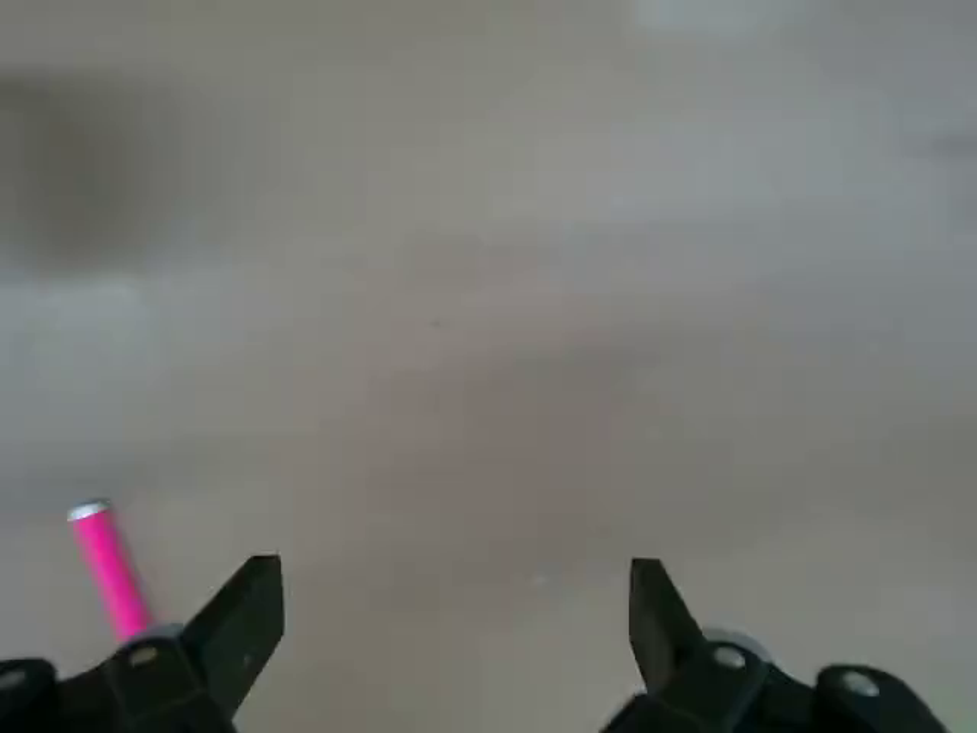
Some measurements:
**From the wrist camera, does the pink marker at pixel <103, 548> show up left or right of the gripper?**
left

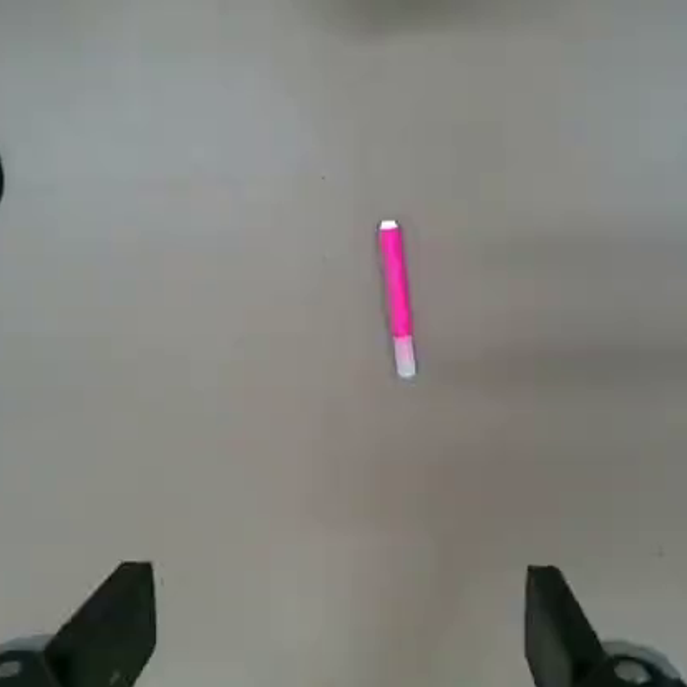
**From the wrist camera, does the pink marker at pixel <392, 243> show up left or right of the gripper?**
right

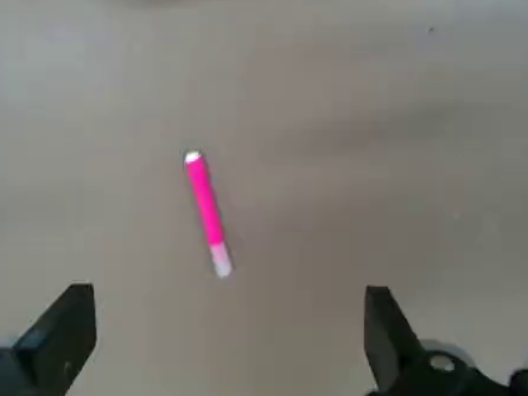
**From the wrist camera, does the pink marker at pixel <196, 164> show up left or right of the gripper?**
left

